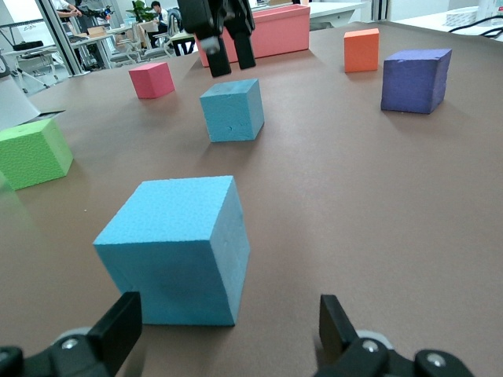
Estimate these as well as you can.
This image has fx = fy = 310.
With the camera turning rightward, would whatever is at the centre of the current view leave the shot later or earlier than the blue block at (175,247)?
later

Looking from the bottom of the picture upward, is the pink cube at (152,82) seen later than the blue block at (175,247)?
yes

